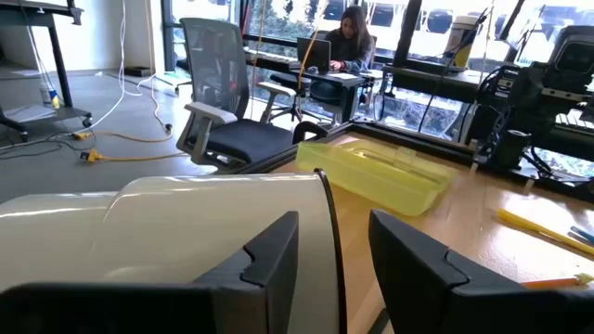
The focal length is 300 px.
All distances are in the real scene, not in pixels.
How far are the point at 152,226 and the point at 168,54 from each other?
4.919 meters

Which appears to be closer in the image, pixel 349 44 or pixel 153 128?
pixel 349 44

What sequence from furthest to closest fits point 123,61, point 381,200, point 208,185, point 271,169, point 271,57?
point 123,61 → point 271,57 → point 271,169 → point 381,200 → point 208,185

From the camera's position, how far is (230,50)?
1839 millimetres

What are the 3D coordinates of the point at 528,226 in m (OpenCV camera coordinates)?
(0.363, 0.090, 0.471)

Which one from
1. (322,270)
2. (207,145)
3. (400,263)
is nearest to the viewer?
(400,263)

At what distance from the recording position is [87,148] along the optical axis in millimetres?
2449

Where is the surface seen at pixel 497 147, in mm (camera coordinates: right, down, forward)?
(429, -51, 648)

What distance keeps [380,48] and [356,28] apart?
529 mm

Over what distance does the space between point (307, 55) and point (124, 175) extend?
1591 millimetres

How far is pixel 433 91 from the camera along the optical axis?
1061 mm

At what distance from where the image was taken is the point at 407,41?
1011 mm

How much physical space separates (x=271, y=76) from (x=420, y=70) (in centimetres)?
158.2

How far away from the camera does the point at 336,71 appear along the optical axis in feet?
7.936

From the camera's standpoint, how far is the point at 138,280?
0.369 ft

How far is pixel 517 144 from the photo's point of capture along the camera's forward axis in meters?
0.625

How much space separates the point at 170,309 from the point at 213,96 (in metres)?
1.835

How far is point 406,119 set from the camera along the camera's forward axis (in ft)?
8.335

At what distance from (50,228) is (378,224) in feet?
0.422

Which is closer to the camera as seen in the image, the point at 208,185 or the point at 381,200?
the point at 208,185

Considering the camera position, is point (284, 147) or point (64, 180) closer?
point (284, 147)

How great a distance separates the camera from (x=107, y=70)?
4.194 metres

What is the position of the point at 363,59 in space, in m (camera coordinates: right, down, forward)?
(0.533, -0.926, 2.511)
